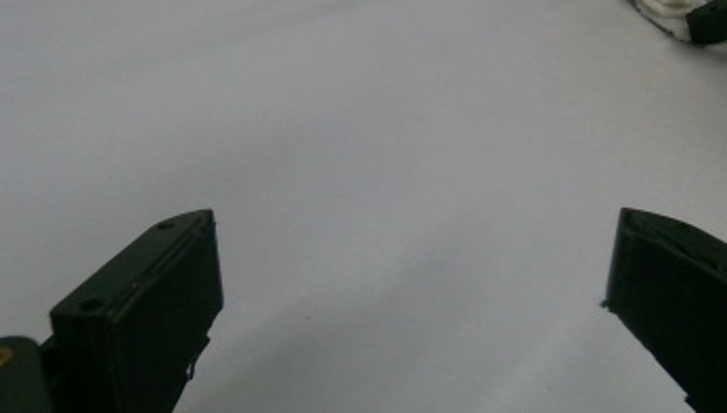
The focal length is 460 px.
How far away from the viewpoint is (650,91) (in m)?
0.22

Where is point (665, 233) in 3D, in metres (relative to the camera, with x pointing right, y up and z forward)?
(0.052, -0.005, 0.078)

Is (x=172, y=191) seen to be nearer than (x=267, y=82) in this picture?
Yes

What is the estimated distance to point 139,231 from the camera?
0.14 meters

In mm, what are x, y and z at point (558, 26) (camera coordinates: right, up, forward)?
(107, 99, 246)

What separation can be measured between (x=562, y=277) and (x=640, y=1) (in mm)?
208

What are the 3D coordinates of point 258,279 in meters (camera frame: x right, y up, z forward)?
(-0.031, -0.022, 0.136)

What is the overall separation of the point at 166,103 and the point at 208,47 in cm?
3.9

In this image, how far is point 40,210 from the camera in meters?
0.14

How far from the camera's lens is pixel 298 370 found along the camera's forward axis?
122 mm

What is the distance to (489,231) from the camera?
0.16 meters

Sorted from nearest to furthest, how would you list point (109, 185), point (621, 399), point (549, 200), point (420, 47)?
point (621, 399), point (109, 185), point (549, 200), point (420, 47)

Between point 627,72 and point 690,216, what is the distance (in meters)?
0.09

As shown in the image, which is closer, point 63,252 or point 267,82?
point 63,252

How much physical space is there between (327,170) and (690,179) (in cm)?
15.0

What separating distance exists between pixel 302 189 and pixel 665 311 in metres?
0.11

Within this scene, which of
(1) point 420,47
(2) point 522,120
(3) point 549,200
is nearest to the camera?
(3) point 549,200

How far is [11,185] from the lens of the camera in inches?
5.70

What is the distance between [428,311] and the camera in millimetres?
137

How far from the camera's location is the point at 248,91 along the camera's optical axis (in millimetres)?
184

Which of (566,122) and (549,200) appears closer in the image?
(549,200)

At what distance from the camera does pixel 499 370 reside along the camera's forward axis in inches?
5.08
